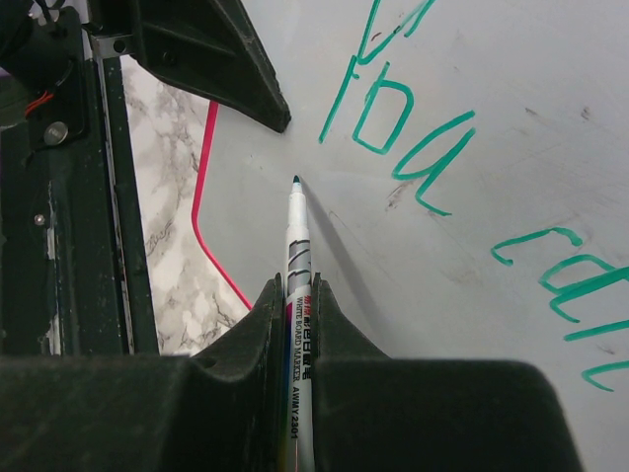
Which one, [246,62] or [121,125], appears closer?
[246,62]

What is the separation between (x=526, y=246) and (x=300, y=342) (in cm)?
7.8

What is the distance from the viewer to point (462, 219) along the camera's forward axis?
13.6 cm

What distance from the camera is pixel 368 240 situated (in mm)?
172

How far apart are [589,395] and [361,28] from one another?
0.484 feet

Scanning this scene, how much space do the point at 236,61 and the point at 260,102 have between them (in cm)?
1.9

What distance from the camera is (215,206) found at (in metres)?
0.258

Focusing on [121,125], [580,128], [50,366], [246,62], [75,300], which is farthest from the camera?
[121,125]

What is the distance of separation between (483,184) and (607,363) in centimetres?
7.0

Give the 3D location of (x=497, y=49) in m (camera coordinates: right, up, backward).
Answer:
(0.050, 0.051, -0.105)

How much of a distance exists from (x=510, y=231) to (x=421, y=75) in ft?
0.190

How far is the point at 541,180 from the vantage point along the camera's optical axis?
111 mm

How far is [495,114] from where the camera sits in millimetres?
112

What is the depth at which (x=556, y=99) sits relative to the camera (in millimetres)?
99

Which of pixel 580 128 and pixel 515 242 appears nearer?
pixel 580 128

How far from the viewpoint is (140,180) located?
1.331ft

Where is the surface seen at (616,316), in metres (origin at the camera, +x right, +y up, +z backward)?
(0.090, -0.024, -0.113)

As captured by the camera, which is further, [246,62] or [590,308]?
[246,62]

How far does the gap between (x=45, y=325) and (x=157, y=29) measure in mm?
329

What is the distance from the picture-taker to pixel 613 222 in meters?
0.103

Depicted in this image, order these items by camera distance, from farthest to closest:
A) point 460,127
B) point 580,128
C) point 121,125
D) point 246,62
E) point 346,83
point 121,125, point 246,62, point 346,83, point 460,127, point 580,128

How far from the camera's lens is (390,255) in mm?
167

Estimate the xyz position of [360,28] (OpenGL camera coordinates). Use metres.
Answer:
(0.016, 0.071, -0.131)
